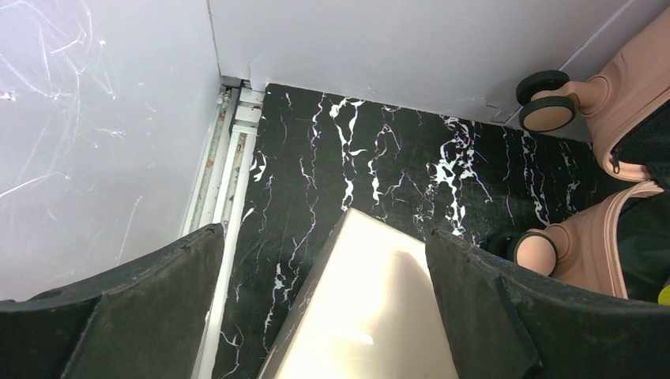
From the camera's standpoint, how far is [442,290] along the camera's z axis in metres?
0.130

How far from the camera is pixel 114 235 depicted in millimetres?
226

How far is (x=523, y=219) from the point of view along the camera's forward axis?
1.436 ft

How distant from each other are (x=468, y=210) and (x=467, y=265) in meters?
0.347

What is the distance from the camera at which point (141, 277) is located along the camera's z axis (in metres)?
0.088

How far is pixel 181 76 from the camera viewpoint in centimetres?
30.4

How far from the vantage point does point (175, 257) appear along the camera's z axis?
10.6cm

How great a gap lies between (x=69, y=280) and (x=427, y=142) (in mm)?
401

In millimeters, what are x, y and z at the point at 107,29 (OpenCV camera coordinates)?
(-118, -87, 179)

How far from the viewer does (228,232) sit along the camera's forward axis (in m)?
0.384

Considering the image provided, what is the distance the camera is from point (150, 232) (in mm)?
292

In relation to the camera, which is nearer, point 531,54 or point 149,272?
point 149,272

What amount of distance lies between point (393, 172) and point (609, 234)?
0.734ft

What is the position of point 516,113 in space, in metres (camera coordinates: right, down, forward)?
(0.258, -0.109, 0.466)

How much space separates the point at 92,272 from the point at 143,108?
0.372 feet

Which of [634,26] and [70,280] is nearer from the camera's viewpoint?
[70,280]
